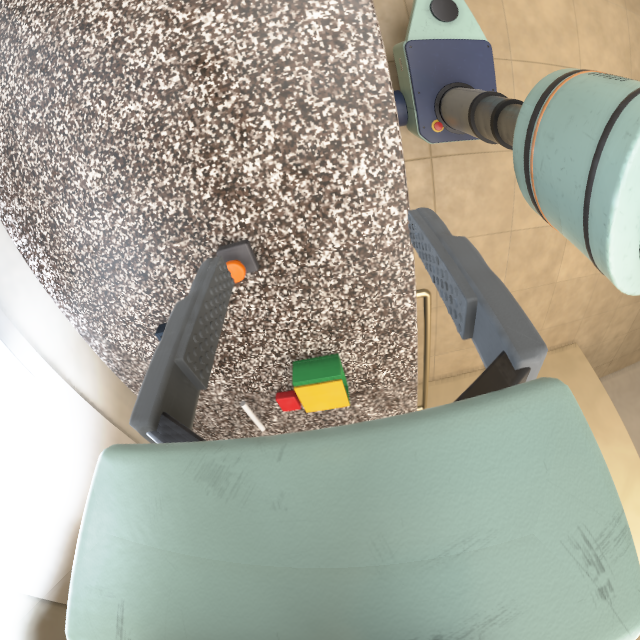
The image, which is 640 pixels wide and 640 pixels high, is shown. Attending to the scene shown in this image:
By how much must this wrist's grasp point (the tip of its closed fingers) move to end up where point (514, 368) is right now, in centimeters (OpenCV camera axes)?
(4.4, 4.2, -7.2)

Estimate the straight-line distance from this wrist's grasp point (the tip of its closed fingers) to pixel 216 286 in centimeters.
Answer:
4.5

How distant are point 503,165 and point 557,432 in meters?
1.631

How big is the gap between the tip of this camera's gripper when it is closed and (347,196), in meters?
0.337

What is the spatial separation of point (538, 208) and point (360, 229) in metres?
0.345

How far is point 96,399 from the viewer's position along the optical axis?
80.4 cm

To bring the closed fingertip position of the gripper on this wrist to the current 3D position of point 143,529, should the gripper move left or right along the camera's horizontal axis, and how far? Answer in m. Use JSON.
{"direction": "left", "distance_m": 0.025}

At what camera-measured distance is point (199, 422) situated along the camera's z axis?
85.0cm

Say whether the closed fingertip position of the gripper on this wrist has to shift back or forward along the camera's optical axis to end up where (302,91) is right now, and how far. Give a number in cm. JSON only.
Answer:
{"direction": "forward", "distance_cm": 19.6}

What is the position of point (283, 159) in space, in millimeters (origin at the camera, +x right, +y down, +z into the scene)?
(-50, -219, 391)

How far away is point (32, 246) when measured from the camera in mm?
432

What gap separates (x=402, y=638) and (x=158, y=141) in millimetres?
497

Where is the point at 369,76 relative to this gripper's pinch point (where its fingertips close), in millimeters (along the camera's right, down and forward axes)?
(64, -277, 183)

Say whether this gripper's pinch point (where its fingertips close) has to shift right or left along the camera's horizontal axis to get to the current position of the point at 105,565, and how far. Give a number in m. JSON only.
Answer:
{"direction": "left", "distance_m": 0.032}

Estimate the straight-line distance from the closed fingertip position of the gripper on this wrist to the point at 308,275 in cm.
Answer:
39.5

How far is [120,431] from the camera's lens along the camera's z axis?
0.852 metres

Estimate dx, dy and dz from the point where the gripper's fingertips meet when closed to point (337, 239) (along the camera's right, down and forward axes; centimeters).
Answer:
(2.9, -9.4, 34.9)

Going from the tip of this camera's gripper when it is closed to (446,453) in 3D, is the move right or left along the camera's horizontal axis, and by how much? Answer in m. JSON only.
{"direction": "right", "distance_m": 0.018}

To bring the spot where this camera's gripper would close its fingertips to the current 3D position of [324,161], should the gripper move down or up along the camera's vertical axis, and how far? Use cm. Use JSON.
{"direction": "up", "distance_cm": 18.6}

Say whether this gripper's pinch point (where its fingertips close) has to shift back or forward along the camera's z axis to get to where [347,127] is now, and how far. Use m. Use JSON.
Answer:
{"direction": "forward", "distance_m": 0.232}
